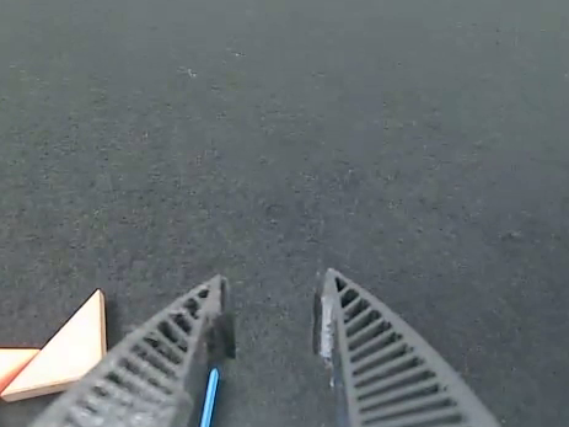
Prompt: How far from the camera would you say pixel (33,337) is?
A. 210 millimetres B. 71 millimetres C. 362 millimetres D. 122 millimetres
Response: A. 210 millimetres

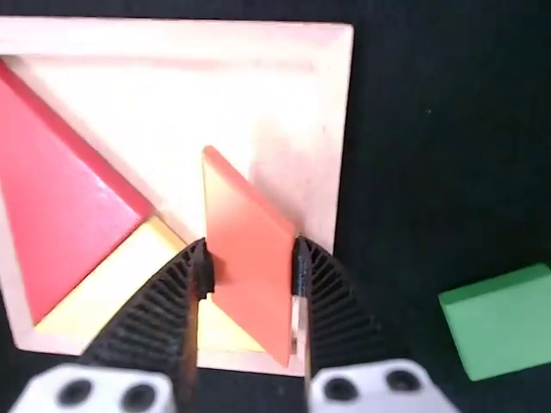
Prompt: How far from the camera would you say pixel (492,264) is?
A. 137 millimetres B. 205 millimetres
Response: A. 137 millimetres

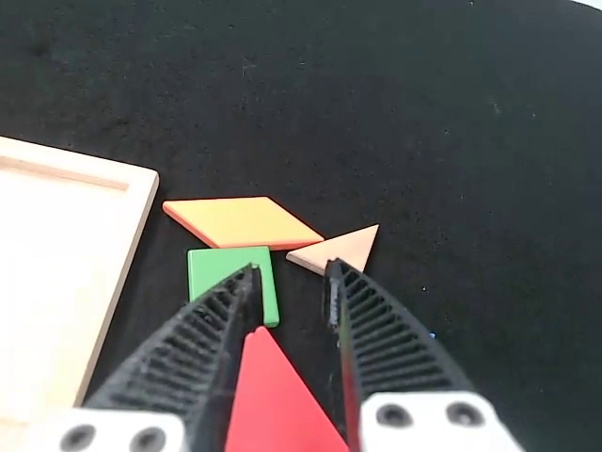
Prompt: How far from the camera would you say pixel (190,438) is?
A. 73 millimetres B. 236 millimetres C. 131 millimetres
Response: A. 73 millimetres

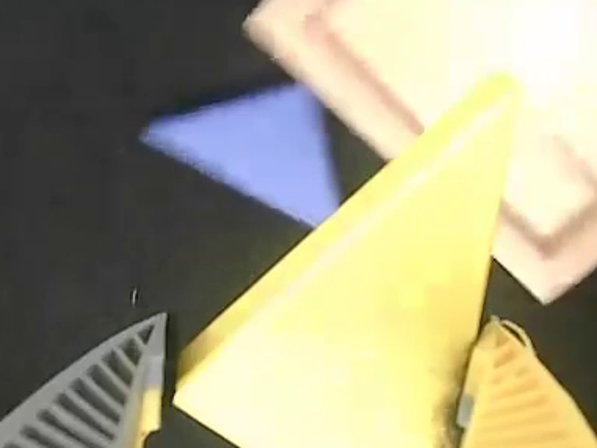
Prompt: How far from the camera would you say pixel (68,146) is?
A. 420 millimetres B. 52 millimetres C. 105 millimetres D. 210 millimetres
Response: D. 210 millimetres

